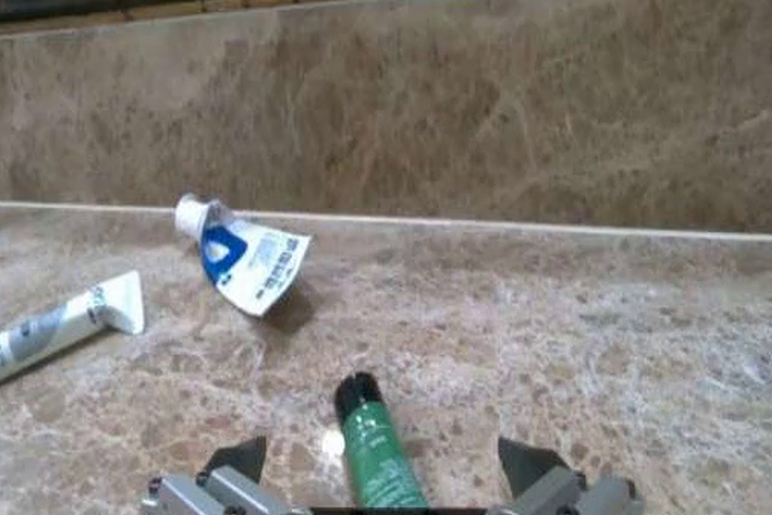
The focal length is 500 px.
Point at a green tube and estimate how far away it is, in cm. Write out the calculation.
Pixel: (375, 454)
Edges: (345, 459), (397, 437)
Apparent span = √((397 - 345)² + (459 - 437)²) = 56 px
True span ≈ 2.5 cm
Depth = focal length · true span / apparent span = 500 · 2.5 / 56 = 22.3 cm
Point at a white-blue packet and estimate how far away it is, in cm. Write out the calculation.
Pixel: (246, 255)
Edges: (218, 291), (245, 220)
Apparent span = √((245 - 218)² + (291 - 220)²) = 76 px
True span ≈ 5.4 cm
Depth = focal length · true span / apparent span = 500 · 5.4 / 76 = 35.5 cm
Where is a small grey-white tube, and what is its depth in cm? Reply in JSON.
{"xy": [45, 332], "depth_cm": 31.8}
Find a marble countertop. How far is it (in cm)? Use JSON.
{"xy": [658, 373], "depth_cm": 25.2}
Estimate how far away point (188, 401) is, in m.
0.285
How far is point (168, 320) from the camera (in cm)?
34.3
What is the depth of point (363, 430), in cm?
22.4
